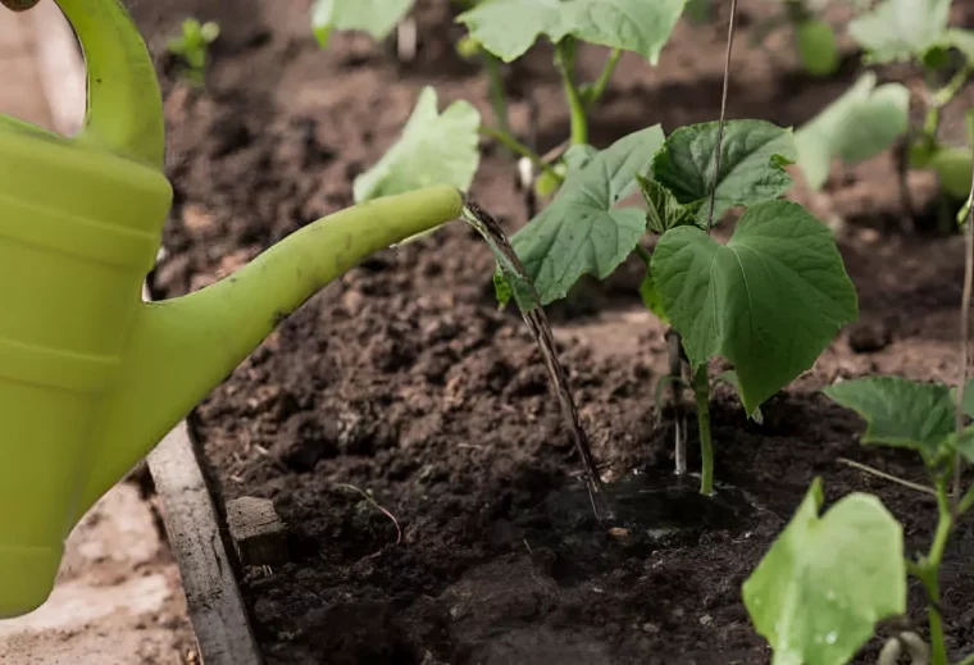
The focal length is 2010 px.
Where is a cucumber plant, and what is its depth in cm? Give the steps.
Position in the image: (695, 269)
Opposite edges: (569, 159), (831, 338)
Span in pixels = √((831 − 569)² + (338 − 159)²) = 317 px
Real span ≈ 18.1 cm
Distance = focal length × real span ÷ span in pixels = 2010 × 18.1 ÷ 317 = 114.8 cm
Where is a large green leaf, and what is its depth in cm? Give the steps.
Position in the image: (756, 294)
Opposite edges: (654, 276), (856, 314)
Span in pixels = √((856 − 654)² + (314 − 276)²) = 206 px
Real span ≈ 11.5 cm
Distance = focal length × real span ÷ span in pixels = 2010 × 11.5 ÷ 206 = 112.2 cm
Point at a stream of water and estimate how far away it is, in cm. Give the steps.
Position in the image: (544, 346)
Opposite edges: (472, 203), (613, 518)
Span in pixels = √((613 − 472)² + (518 − 203)²) = 345 px
Real span ≈ 20.9 cm
Distance = focal length × real span ÷ span in pixels = 2010 × 20.9 ÷ 345 = 121.8 cm
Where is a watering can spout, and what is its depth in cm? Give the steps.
Position in the image: (240, 320)
Opposite edges: (78, 505), (447, 186)
Span in pixels = √((447 − 78)² + (505 − 186)²) = 488 px
Real span ≈ 26.2 cm
Distance = focal length × real span ÷ span in pixels = 2010 × 26.2 ÷ 488 = 107.9 cm
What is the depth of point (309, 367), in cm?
146.2
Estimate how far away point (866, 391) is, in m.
1.054
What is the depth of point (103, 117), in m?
1.029
